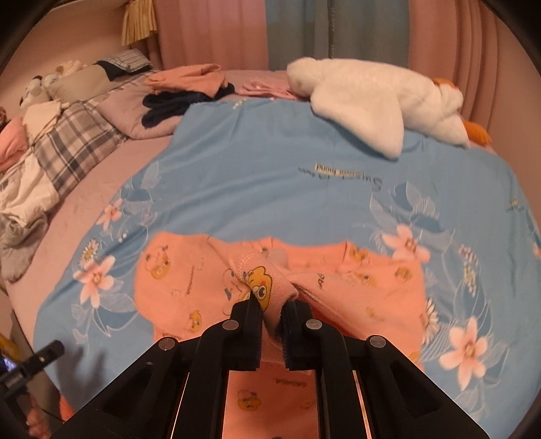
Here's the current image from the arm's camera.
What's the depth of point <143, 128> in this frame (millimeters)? 604 mm
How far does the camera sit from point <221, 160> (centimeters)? 44.2 cm
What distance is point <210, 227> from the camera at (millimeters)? 325 mm
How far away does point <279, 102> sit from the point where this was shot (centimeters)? 49.1 cm
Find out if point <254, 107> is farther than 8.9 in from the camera Yes
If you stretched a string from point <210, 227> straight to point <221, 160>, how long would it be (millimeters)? 194 mm
